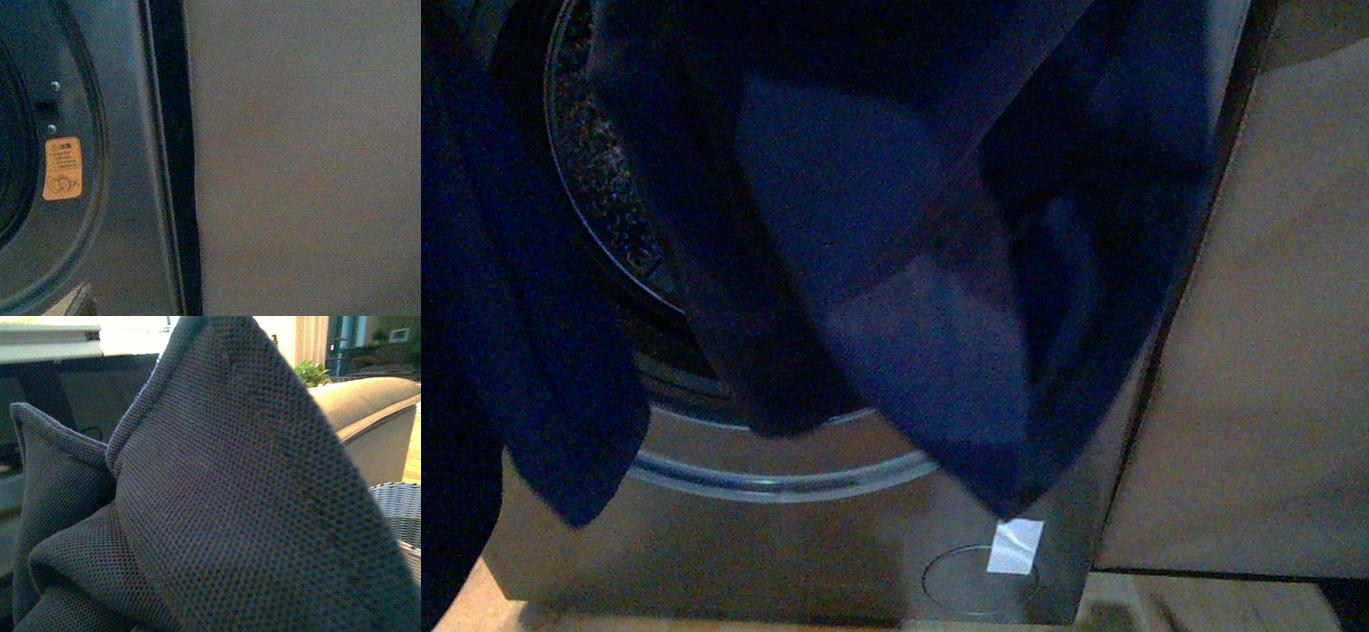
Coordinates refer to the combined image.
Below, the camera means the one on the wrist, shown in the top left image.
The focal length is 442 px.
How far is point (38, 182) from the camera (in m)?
0.41
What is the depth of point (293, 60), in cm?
35.7
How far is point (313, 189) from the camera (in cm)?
41.9
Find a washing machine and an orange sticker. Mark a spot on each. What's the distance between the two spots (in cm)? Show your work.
Washing machine: at (117, 139), depth ≈ 38.6 cm
Orange sticker: at (62, 169), depth ≈ 40.5 cm
Gap in the image plane ≈ 6.2 cm
Depth gap = 40.5 − 38.6 = 1.9 cm
Total distance = √(gap in the image plane² + depth gap²) = √(6.2² + 1.9²) = 6.5 cm
